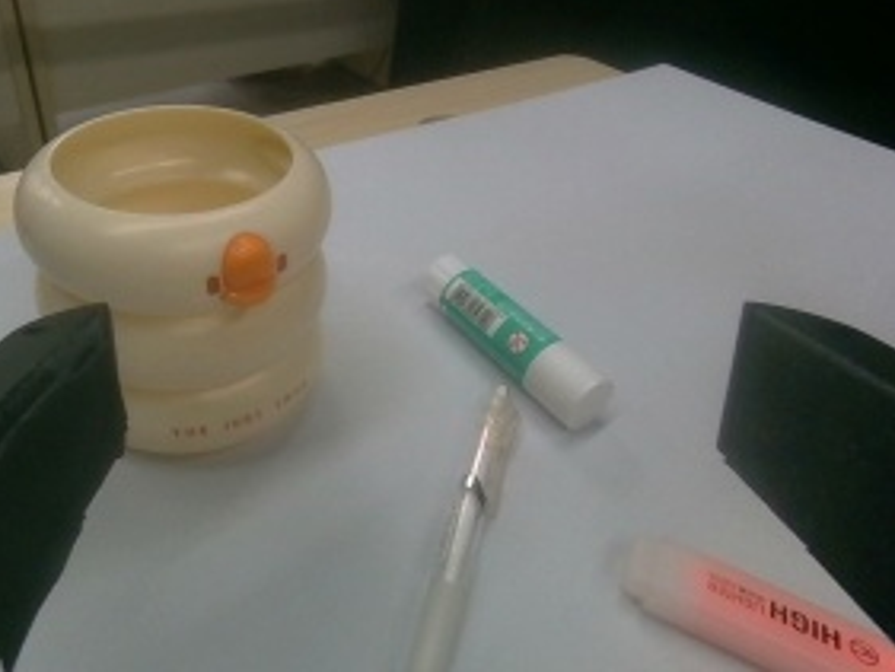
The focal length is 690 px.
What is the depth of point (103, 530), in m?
0.227
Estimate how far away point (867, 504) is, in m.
0.073
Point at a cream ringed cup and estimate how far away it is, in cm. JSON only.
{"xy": [176, 275], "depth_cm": 19.9}
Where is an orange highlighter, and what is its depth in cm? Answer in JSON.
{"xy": [769, 622], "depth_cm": 20.2}
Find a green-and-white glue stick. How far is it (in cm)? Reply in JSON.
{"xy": [517, 342], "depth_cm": 28.4}
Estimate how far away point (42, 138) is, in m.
1.443
